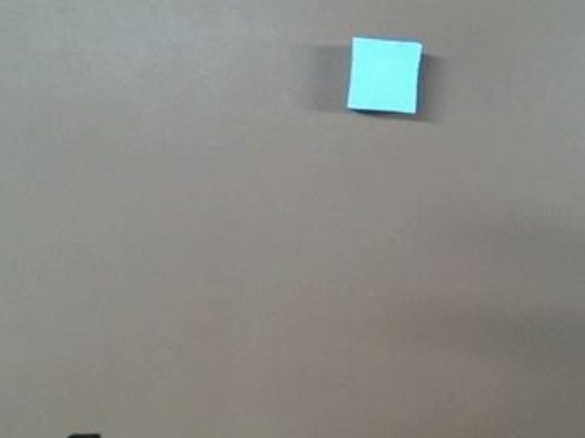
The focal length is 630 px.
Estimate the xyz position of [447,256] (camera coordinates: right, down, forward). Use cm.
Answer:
(15.5, 3.7, 62.1)

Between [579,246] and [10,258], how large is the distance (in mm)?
577

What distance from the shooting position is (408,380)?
0.65 m

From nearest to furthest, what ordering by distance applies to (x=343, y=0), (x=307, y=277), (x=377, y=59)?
(x=377, y=59) → (x=343, y=0) → (x=307, y=277)

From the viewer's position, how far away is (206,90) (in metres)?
0.62

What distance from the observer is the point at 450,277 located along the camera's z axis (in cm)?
62.4

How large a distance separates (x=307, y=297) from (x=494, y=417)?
0.768 ft

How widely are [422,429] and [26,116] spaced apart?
513 millimetres

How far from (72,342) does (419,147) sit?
41.3 cm

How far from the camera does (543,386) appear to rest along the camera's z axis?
2.071 ft

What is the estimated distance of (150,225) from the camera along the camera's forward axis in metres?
0.65

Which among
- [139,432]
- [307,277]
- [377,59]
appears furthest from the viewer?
[139,432]

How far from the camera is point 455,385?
2.102 ft

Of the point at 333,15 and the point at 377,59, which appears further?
the point at 333,15

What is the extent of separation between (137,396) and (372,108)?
0.39m

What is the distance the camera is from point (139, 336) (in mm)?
666

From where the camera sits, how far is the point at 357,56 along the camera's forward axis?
54.2cm

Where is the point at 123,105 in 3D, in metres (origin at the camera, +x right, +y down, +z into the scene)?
(-0.164, -0.111, 0.630)

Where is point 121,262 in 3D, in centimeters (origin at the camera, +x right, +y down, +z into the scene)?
(-17.4, 4.5, 65.6)

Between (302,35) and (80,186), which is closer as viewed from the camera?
(302,35)

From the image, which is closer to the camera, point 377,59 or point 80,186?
point 377,59

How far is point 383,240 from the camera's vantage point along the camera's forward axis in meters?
0.62

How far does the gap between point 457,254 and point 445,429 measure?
0.19 meters
